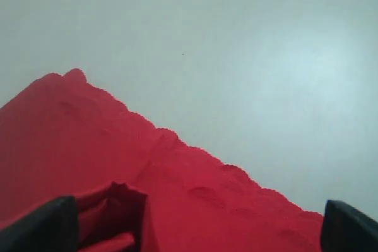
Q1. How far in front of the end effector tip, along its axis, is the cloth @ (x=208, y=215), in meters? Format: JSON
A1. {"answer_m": 0.10}

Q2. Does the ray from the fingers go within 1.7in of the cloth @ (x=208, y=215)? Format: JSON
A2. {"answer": false}

